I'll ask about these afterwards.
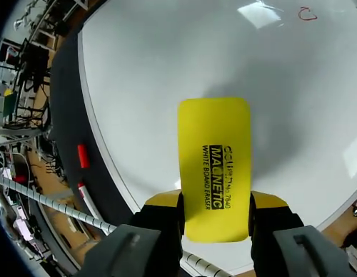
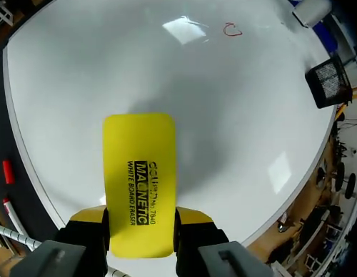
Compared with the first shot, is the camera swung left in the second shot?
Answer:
no
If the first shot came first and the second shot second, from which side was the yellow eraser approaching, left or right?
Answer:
right
